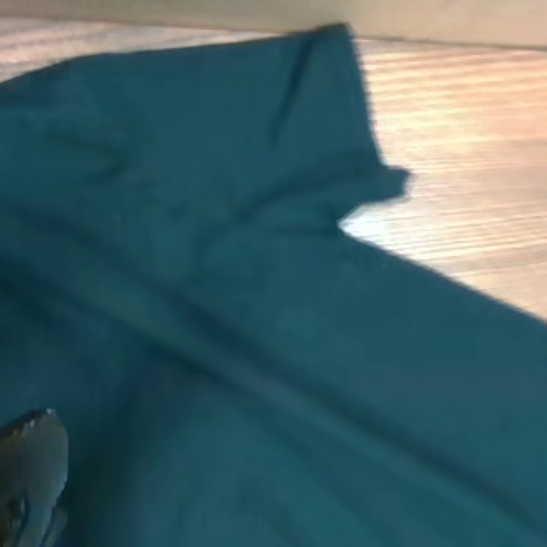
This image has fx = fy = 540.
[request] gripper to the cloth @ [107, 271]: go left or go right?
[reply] Left
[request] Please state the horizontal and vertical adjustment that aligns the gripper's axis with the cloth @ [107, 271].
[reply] 12.4 cm left; 7.5 cm down
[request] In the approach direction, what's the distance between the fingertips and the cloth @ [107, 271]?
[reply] 20.0 cm
